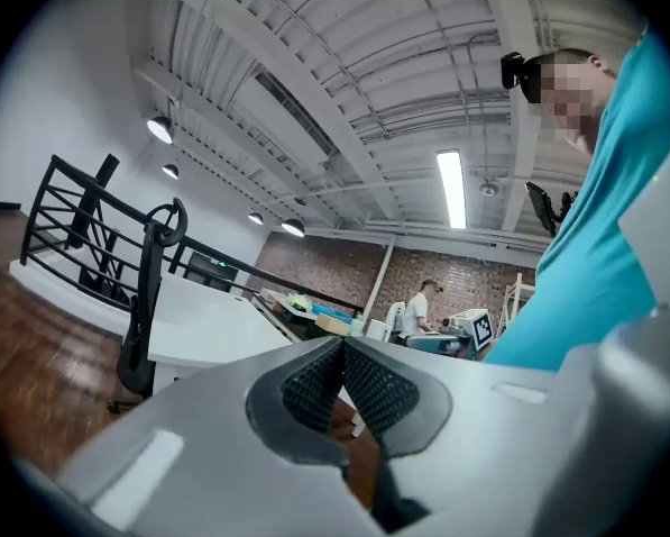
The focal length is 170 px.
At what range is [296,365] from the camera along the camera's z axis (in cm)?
7.6

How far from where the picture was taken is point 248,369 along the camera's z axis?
0.224ft

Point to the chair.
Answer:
[146, 301]

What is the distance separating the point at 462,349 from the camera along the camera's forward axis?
245mm

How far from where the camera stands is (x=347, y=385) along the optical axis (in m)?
0.103

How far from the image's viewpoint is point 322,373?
8.9cm

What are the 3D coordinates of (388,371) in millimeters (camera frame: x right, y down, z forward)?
(25, 48, 72)

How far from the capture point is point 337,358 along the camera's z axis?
3.98 inches

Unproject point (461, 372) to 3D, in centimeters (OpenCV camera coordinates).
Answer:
(5.7, 4.8, 6.1)

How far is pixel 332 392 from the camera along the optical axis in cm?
9.8

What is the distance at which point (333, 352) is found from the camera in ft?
0.326
